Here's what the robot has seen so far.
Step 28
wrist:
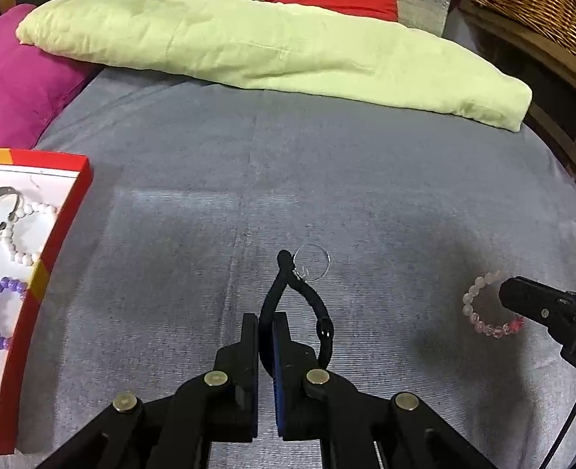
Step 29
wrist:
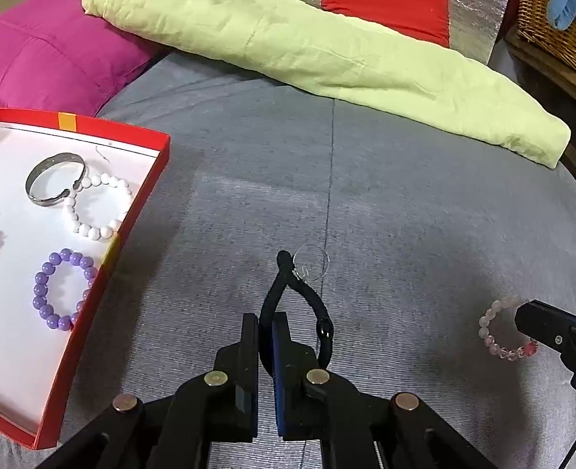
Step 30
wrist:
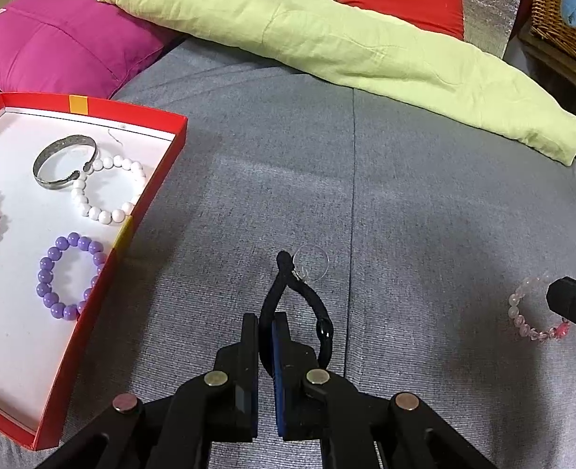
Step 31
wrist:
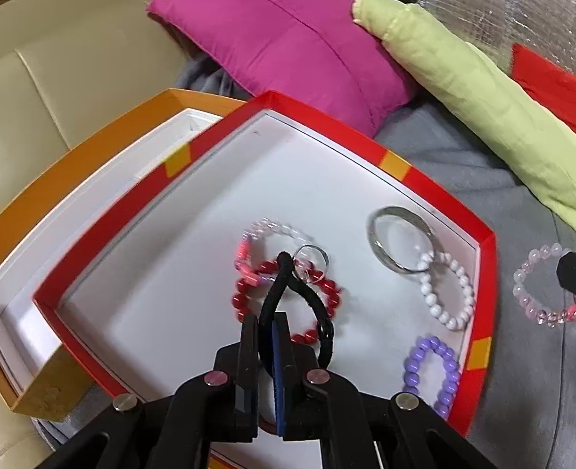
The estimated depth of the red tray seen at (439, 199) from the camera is 24.9 cm.
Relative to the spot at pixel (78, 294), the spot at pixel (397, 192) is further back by 11.4 cm.
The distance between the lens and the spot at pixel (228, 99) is 31.7 cm.
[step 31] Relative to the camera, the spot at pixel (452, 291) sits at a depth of 21.2 cm.
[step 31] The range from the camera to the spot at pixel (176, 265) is 17.3 cm.
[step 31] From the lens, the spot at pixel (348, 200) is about 23.7 cm away.
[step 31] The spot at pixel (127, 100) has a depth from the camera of 33.1 cm.
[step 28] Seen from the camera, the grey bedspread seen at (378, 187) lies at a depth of 25.8 cm.
